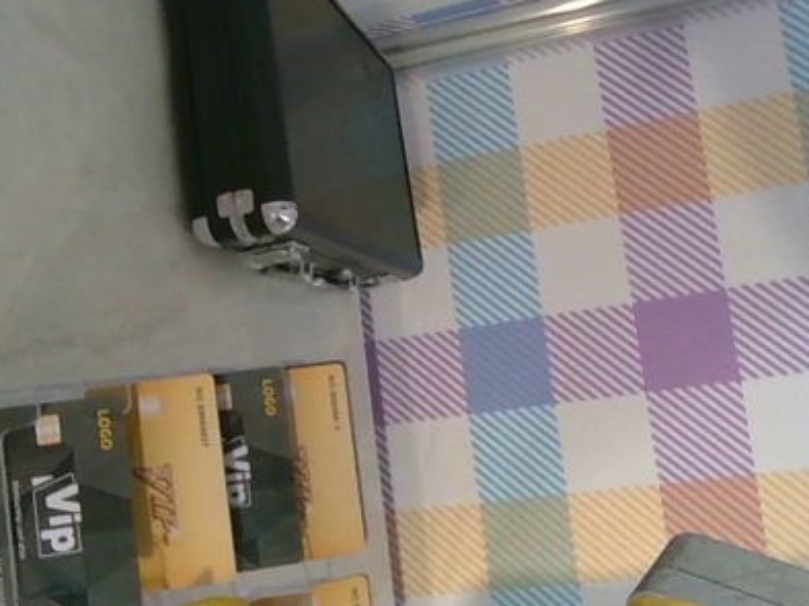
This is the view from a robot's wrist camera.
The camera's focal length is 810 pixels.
Input: The large rectangular hard case or the thin flat credit cards: which one is farther away from the camera?
Output: the large rectangular hard case
Input: How much is the width of the thin flat credit cards?
Output: 3.6 cm
Input: how long is the thing, the thin flat credit cards
Output: 8.5 cm
Input: Measure the straight-line distance from the thin flat credit cards at column 161, row 500 to the large rectangular hard case at column 292, row 89.
Output: 26.8 cm
